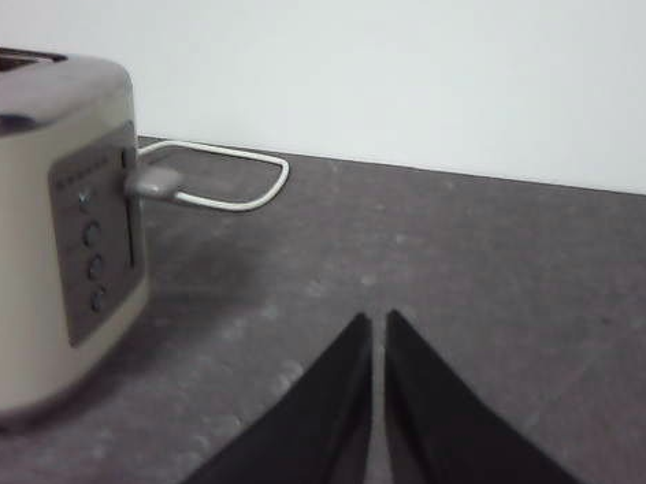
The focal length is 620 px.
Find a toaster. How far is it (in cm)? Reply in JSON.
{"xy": [37, 274], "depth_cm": 30.5}
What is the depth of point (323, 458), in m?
0.073
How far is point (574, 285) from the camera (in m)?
0.527
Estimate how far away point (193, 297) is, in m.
0.471
